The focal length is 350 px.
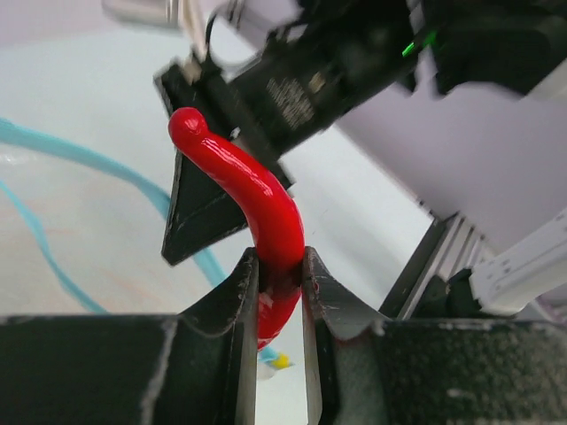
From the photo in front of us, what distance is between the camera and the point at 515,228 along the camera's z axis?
0.74 meters

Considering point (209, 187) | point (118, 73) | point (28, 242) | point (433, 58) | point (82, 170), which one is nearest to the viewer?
point (433, 58)

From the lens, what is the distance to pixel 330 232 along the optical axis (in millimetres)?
611

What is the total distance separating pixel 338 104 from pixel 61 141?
0.45 meters

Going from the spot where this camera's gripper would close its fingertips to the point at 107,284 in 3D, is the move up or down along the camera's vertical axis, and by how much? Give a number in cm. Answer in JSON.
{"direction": "down", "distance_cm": 6.6}

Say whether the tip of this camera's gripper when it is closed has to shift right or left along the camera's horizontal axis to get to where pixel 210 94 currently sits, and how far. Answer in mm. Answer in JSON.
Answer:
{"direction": "left", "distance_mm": 40}

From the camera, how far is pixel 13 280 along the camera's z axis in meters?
0.38

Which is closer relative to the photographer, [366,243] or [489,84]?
[489,84]

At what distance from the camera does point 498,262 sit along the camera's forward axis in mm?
445

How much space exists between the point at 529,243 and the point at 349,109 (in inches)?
12.80

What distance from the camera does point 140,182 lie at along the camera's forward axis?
50.6 centimetres

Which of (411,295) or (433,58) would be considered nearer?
(433,58)

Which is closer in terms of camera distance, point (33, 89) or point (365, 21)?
point (365, 21)

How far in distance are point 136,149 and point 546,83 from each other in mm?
508

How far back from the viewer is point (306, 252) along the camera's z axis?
0.428 feet

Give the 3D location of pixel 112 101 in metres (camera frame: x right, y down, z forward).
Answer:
(-0.284, -0.186, 0.559)

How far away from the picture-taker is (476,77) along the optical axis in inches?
7.42

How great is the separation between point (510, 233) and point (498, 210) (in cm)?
6.1

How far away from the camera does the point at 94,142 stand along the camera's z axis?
0.51 m

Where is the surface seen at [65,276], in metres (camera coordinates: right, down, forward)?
(-0.259, 0.072, 0.401)

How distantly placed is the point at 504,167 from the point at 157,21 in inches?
27.98

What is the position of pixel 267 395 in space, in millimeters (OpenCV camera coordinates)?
(-4, 34, 65)

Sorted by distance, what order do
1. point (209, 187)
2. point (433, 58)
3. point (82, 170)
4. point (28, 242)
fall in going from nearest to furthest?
point (433, 58) → point (209, 187) → point (28, 242) → point (82, 170)

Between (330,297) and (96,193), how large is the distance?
0.47m

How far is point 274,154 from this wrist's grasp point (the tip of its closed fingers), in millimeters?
73

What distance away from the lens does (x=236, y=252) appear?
1.686 ft

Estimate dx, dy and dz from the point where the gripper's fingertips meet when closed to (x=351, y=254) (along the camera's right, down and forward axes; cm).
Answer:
(11.5, 5.1, 45.6)
